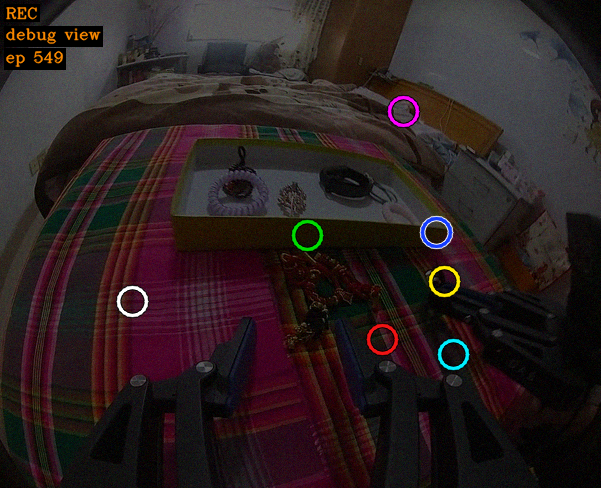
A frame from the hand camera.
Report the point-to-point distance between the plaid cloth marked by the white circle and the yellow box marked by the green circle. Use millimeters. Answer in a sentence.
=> The 3D distance between the plaid cloth marked by the white circle and the yellow box marked by the green circle comes to 136 mm.
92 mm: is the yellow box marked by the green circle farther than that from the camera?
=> yep
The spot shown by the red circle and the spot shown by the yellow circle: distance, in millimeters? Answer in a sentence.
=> From the spot shown by the red circle to the spot shown by the yellow circle it is 76 mm.
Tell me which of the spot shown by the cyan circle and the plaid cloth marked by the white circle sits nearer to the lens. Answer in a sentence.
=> Between the spot shown by the cyan circle and the plaid cloth marked by the white circle, the one more in the foreground is the plaid cloth marked by the white circle.
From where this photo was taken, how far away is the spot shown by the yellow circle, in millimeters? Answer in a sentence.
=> Looking through the camera, the spot shown by the yellow circle is about 167 mm away.
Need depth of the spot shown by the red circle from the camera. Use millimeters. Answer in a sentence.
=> As far as I can tell, the spot shown by the red circle is 150 mm from the camera.
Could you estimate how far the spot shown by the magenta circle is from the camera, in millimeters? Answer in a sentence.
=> In camera coordinates, the spot shown by the magenta circle has a depth of 1288 mm.
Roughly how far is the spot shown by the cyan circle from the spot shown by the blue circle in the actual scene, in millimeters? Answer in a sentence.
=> Going straight from the spot shown by the cyan circle to the spot shown by the blue circle covers 128 mm.
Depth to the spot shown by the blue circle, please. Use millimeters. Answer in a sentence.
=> Seen from the camera, the spot shown by the blue circle lies at a depth of 214 mm.
